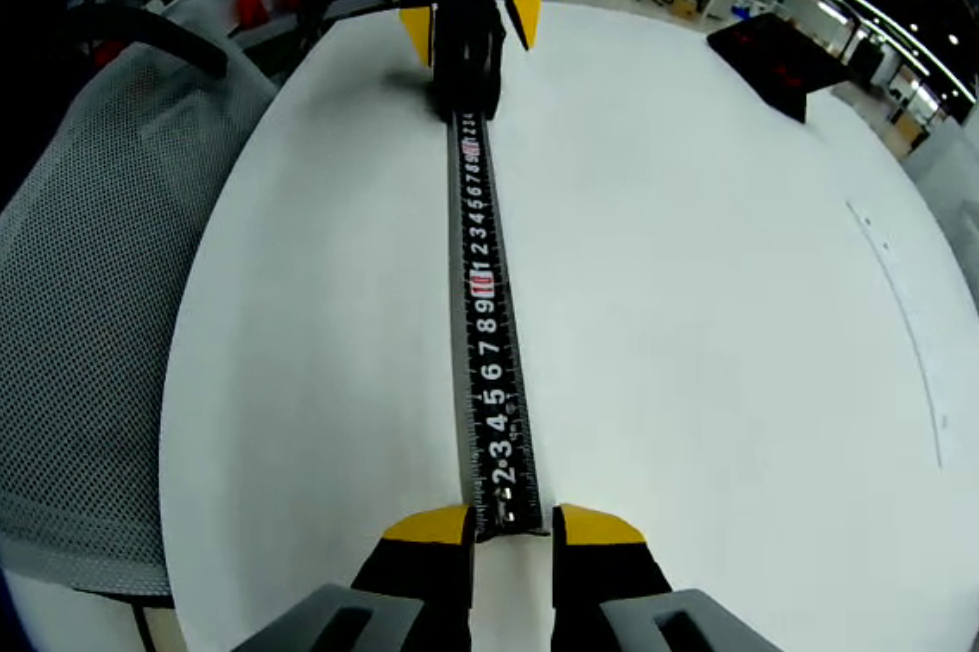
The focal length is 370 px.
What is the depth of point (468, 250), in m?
0.171
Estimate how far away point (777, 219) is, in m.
0.211
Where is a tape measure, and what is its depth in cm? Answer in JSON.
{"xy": [492, 404], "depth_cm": 13.9}
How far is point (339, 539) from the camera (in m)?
0.119
